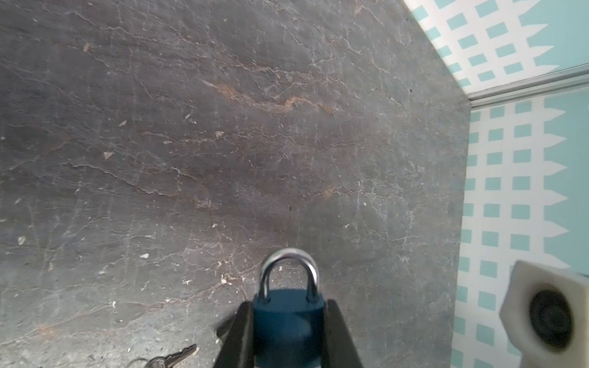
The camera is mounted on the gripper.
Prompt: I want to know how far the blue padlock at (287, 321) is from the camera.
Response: about 8.6 cm

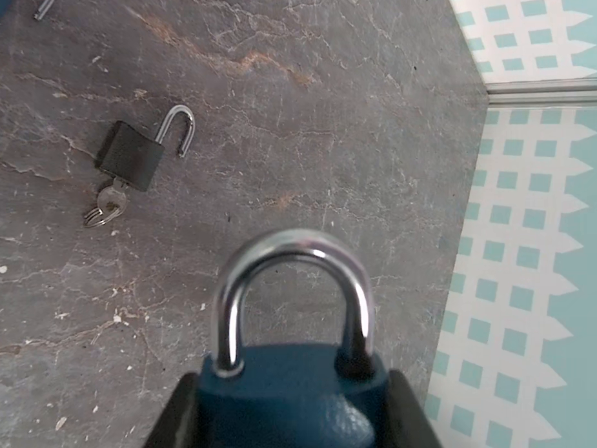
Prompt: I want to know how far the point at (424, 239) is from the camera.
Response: about 60.1 cm

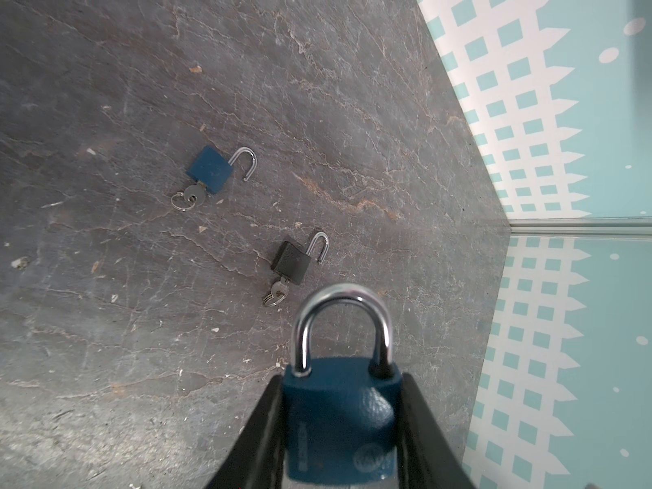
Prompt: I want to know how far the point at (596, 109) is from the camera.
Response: about 43.6 cm

